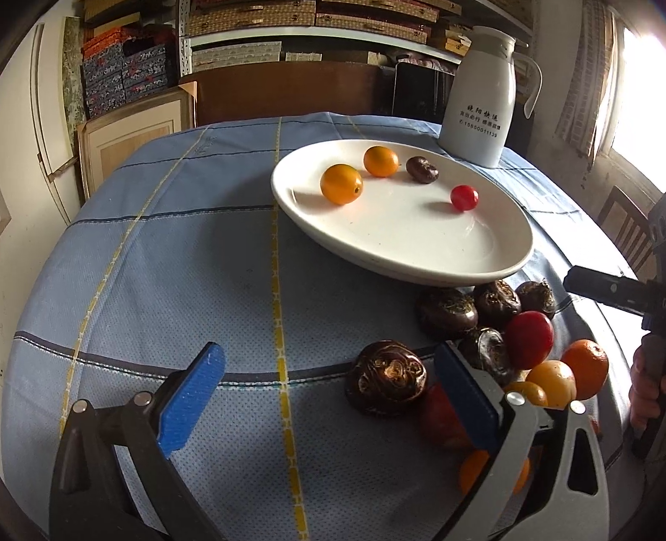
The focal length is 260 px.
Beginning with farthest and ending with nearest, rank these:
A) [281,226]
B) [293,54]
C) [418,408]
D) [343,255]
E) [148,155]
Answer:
[293,54] → [148,155] → [281,226] → [343,255] → [418,408]

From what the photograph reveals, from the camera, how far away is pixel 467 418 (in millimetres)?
70

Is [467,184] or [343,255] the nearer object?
[343,255]

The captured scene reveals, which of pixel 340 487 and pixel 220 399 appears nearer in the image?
pixel 340 487

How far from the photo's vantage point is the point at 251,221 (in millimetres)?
221

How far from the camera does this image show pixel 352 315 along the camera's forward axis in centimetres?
16.1

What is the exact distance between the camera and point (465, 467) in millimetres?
86

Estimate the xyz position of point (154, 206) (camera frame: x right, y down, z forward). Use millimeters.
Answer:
(-200, -73, 233)

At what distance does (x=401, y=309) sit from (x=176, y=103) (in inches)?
44.82

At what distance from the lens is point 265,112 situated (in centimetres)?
93.1

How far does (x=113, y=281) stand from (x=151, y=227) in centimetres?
7.3

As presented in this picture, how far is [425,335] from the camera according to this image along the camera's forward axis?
6.03 inches

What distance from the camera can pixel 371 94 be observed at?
96.9cm

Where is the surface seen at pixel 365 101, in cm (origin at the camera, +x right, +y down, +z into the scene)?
(14.9, -76.8, 98.6)

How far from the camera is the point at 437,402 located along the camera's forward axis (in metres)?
0.098

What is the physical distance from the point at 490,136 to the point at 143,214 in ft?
1.822

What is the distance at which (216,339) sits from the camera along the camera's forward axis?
139 millimetres

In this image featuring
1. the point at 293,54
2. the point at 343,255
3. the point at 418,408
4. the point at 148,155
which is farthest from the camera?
the point at 293,54

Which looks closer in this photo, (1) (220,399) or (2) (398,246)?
(1) (220,399)

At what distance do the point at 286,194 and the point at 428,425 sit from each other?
0.615ft

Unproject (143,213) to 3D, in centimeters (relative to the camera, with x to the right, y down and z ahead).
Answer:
(-20.7, -6.3, 22.3)

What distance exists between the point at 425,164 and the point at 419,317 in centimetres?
21.0

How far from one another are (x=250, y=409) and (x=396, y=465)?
0.260ft
